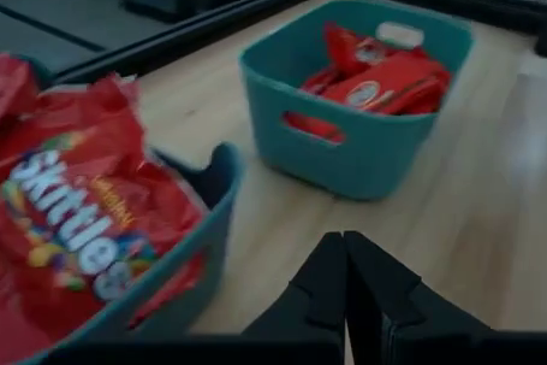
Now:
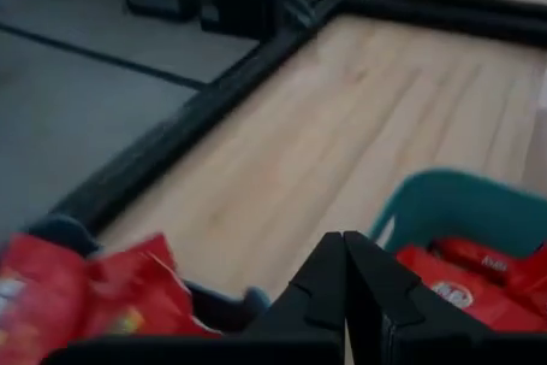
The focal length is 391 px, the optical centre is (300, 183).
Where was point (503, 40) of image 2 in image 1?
[489, 24]
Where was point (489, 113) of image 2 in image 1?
[473, 73]
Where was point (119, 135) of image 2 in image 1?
hidden
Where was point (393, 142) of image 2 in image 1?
hidden
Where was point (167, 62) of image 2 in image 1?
hidden
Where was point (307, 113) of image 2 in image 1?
hidden
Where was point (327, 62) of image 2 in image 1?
hidden
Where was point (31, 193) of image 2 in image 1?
out of view
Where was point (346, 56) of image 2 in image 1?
hidden
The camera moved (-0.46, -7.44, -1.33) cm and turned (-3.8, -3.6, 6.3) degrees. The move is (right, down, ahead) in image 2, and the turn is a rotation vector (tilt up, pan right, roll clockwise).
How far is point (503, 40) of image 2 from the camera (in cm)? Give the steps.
In image 1: (489, 24)
Lens distortion: small
With the camera's turn undone = (489, 24) rotated by (3.8, 3.6, -6.3) degrees = (505, -36)
Parallax in y = -36 - 40 = -76 px
Pixels from centre = -36 - 183 = -219 px
Depth = (focal length * move down - pixels from centre * move ahead) / parallax = (391 * (-7.44) - (-219) * (-1.33)) / (-76) = (-2909.04 - 291.27) / (-76) = -3200.31 / (-76) = 42.1 cm
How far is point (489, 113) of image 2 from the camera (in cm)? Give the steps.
In image 1: (473, 73)
Lens distortion: small
With the camera's turn undone = (473, 73) rotated by (3.8, 3.6, -6.3) degrees = (492, 20)
Parallax in y = 20 - 113 = -93 px
Pixels from centre = 20 - 183 = -163 px
Depth = (focal length * move down - pixels from centre * move ahead) / parallax = (391 * (-7.44) - (-163) * (-1.33)) / (-93) = (-2909.04 - 216.79) / (-93) = -3125.83 / (-93) = 33.6 cm
